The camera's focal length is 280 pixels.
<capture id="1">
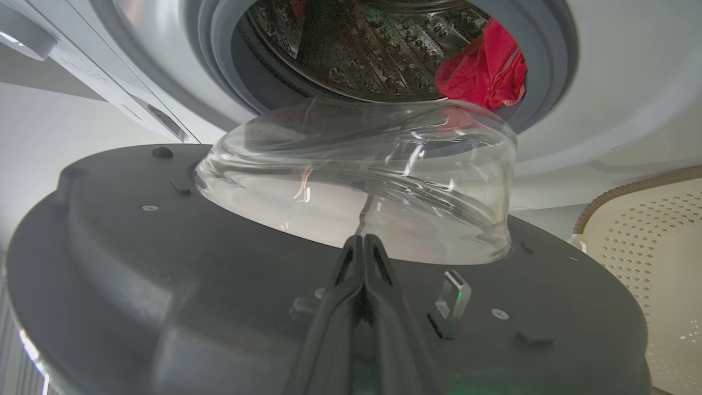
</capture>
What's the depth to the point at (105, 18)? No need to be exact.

The point at (105, 18) sits about 0.19 meters away.

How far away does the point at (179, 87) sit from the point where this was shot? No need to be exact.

Its depth is about 0.29 meters.

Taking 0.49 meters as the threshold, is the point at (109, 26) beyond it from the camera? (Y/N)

N

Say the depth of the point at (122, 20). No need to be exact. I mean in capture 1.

Close to 0.20 meters.

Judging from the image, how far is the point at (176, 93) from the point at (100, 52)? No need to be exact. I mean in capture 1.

I get 0.07 meters.

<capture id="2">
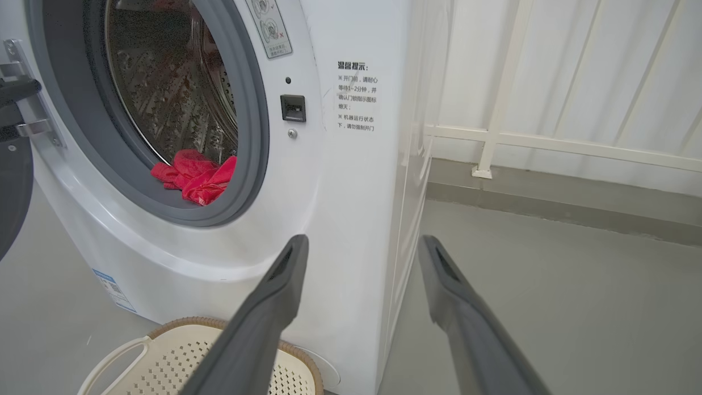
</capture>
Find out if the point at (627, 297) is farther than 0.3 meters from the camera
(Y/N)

Y

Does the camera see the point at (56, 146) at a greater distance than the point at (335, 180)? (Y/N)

Y

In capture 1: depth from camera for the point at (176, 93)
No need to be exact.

About 0.30 meters.

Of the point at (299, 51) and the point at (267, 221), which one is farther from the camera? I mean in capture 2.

The point at (267, 221) sits farther back.

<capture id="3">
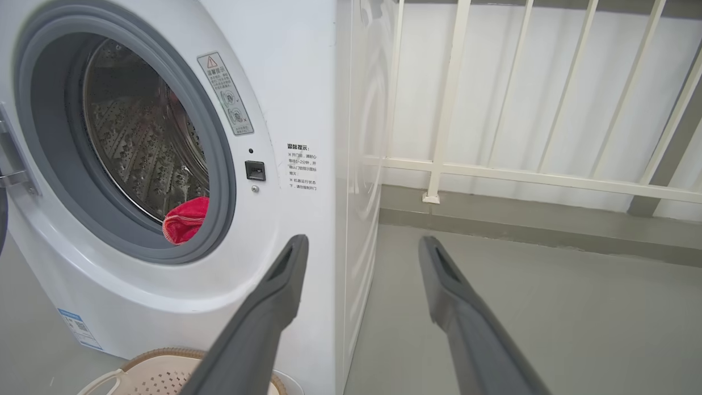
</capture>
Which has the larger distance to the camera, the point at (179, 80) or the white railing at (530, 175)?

That's the white railing at (530, 175).

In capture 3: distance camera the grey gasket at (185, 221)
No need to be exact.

About 0.42 meters from the camera.

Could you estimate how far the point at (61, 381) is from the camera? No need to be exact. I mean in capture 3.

Maybe 0.51 meters.

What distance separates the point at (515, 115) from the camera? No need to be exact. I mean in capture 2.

Its depth is about 1.02 meters.

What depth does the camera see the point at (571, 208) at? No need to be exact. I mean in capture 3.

I'd estimate 1.18 meters.

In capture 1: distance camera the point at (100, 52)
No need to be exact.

Approximately 0.24 meters.

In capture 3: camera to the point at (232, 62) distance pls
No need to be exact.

Roughly 0.27 meters.

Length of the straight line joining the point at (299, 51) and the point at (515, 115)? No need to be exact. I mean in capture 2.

Estimated: 1.04 meters.

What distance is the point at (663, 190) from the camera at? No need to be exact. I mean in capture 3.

I'd estimate 0.99 meters.

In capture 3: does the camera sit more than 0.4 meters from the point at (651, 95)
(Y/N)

Y

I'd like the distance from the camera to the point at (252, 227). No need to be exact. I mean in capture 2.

Its depth is about 0.33 meters.

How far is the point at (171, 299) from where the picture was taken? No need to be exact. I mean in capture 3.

0.43 meters from the camera.

